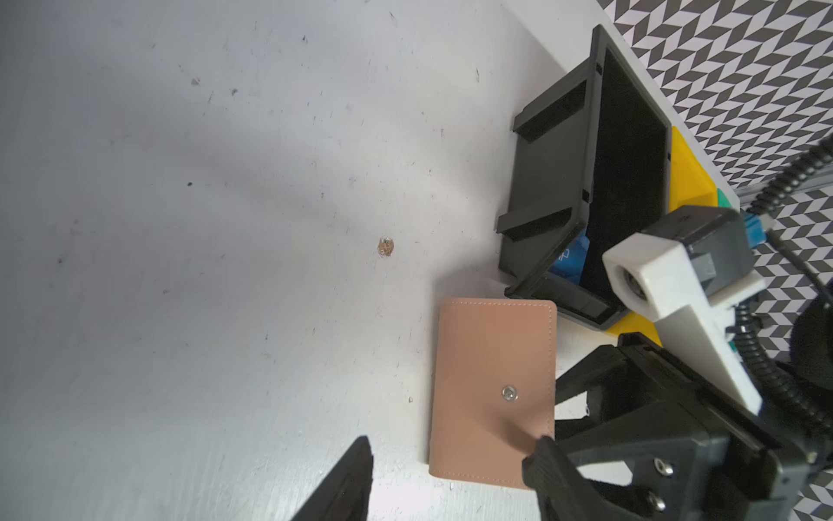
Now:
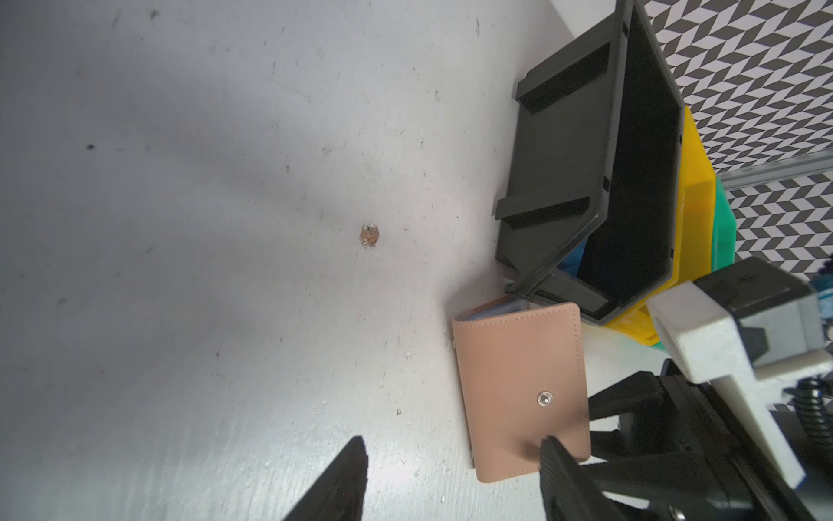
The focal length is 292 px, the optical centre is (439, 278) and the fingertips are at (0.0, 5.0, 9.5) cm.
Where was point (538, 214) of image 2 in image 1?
[533, 226]
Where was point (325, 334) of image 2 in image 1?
[348, 327]
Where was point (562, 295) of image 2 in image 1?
[558, 299]
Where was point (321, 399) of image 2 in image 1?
[345, 382]
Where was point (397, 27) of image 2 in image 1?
[409, 82]
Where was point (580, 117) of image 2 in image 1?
[564, 143]
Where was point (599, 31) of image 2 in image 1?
[578, 71]
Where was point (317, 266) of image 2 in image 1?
[343, 271]
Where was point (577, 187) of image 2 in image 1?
[561, 200]
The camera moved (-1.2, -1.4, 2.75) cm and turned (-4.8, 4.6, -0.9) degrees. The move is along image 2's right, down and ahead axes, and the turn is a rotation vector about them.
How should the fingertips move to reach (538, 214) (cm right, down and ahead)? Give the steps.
Match in image 1: (533, 226)
Lens distortion: small
Without the rotation = (533, 226) rotated by (4.8, -4.6, 0.9) degrees = (510, 203)
Disparity in x = 510 - 538 = -28 px
Pixels from centre = 510 - 439 = 71 px
Depth = (focal length · move right - pixels from centre · move ahead) / disparity = (292 · (-1.2) - 71 · 2.75) / (-28) = (-350.4 - 195.25) / (-28) = -545.65 / (-28) = 19.5 cm
Right of the camera ≈ 6.6 cm
Down from the camera ≈ -4.0 cm
Offset = (right, down, depth) - fingertips = (6.6, -4.0, 19.5) - (0.0, 5.0, 9.5) = (6.6, -9.0, 10.0) cm
Would closing now pinch that exact spot? no
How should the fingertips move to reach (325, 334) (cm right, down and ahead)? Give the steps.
Match in image 1: (348, 327)
Lens distortion: small
Without the rotation = (348, 327) rotated by (4.8, -4.6, 0.9) degrees = (322, 302)
Disparity in y = 302 - 334 = -32 px
Pixels from centre = 302 - 278 = 24 px
Depth = (focal length · move down - pixels from centre · move ahead) / disparity = (292 · (-1.4) - 24 · 2.75) / (-32) = (-408.8 - 66) / (-32) = -474.8 / (-32) = 14.8 cm
Right of the camera = (x - centre x) · depth / focal length = (325 - 439) · 14.8 / 292 = -5.8 cm
Down from the camera = (y - centre y) · depth / focal length = (334 - 278) · 14.8 / 292 = 2.8 cm
Offset = (right, down, depth) - fingertips = (-5.8, 2.8, 14.8) - (0.0, 5.0, 9.5) = (-5.8, -2.2, 5.3) cm
Would closing now pinch that exact spot? no
